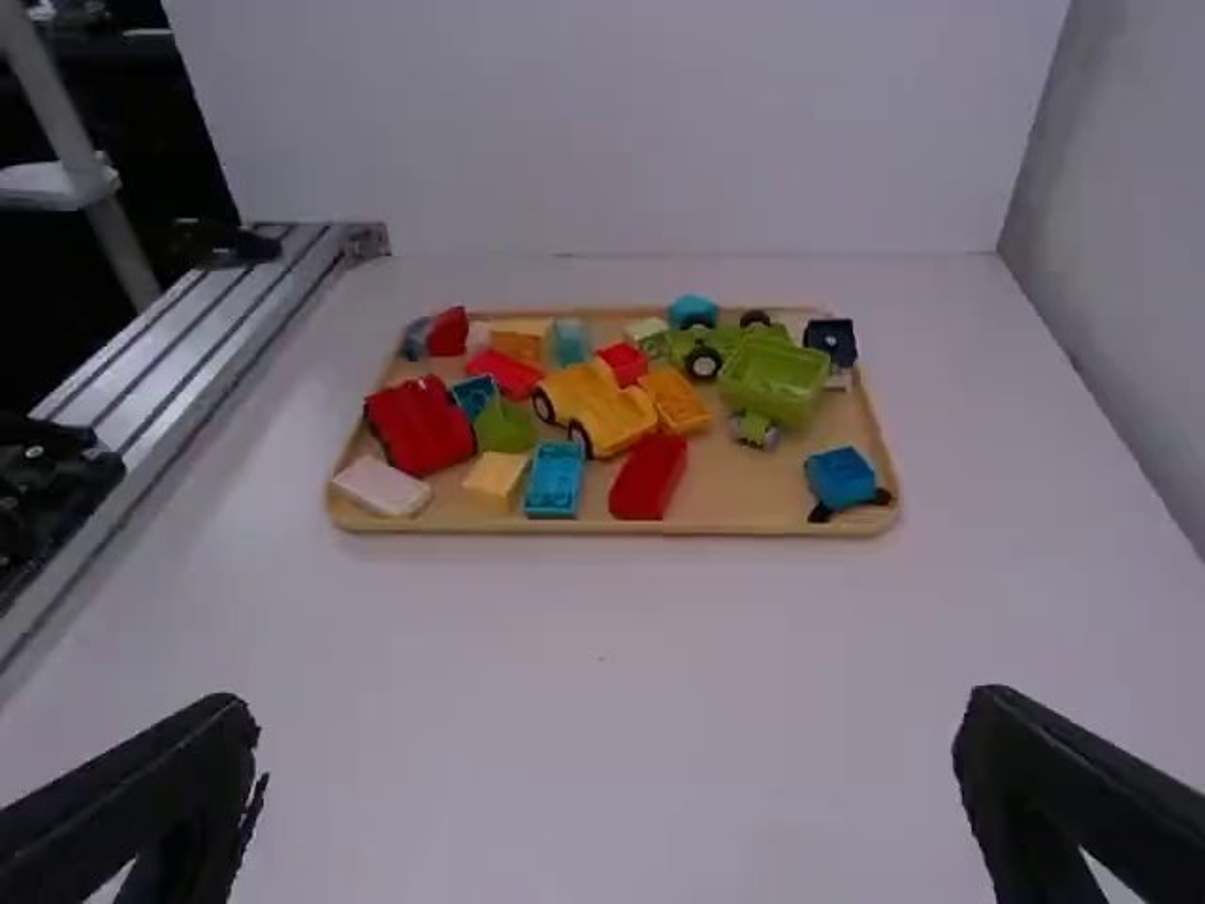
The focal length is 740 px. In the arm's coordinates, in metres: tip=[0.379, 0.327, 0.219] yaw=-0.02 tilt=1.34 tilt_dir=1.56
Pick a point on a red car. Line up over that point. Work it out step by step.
Red car: pixel (418, 426)
Where the gripper would land: below the image
Gap right in the image: about -0.139 m
Gap up in the image: about 0.363 m
Image right, in the arm's axes = (cos(yaw), sin(yaw)) = (cos(-0.02), sin(-0.02)) = (1.000, -0.020)
Image up, in the arm's axes = (-sin(yaw), cos(yaw)) = (0.020, 1.000)
Move = gap right * image right + gap up * image up = -0.139 * (1.000, -0.020) + 0.363 * (0.020, 1.000) = (-0.132, 0.366) m
Target = tip + move = (0.379, 0.327) + (-0.132, 0.366) = (0.247, 0.693) m
Distance to move = sqrt((-0.132)^2 + 0.366^2) = 0.389 m
Lined up before moving (within 0.02 m)? 0.389 >= 0.02, so no
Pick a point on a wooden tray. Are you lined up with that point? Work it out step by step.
Wooden tray: pixel (791, 522)
Where the gripper would land: below the image
Gap right in the image: about 0.107 m
Gap up in the image: about 0.284 m
Image right, in the arm's axes = (cos(yaw), sin(yaw)) = (cos(-0.02), sin(-0.02)) = (1.000, -0.020)
Image up, in the arm's axes = (-sin(yaw), cos(yaw)) = (0.020, 1.000)
Move = gap right * image right + gap up * image up = 0.107 * (1.000, -0.020) + 0.284 * (0.020, 1.000) = (0.113, 0.282) m
Target = tip + move = (0.379, 0.327) + (0.113, 0.282) = (0.492, 0.609) m
Distance to move = sqrt(0.113^2 + 0.282^2) = 0.304 m
Lined up (within 0.02 m)? 0.304 >= 0.02, so no
